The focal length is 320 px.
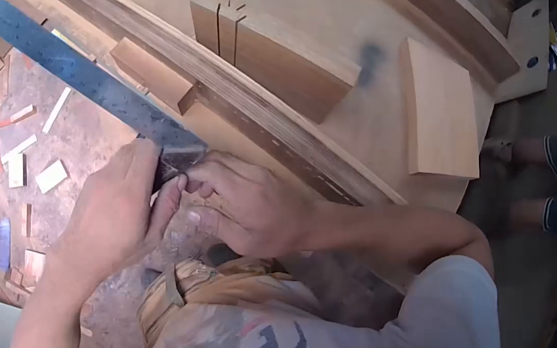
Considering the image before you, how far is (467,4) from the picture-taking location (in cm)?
56.2

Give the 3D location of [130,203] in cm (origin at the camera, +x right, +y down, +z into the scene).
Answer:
(-11.0, 2.5, 22.0)

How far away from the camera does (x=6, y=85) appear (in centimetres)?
122.0

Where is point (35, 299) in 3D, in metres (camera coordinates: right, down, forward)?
(-0.221, 0.131, 0.219)

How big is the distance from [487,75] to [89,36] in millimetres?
930

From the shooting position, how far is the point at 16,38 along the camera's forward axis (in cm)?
14.3

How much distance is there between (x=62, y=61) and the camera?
168mm

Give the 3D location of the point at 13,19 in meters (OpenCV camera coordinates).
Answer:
(-0.169, -0.100, 0.133)

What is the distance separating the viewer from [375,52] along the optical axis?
0.61 metres

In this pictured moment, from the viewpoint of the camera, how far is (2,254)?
1.13m

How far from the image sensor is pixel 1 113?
1.23 metres

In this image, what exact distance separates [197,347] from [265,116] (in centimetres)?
30.8

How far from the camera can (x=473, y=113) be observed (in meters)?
0.59

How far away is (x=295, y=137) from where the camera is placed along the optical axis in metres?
0.44
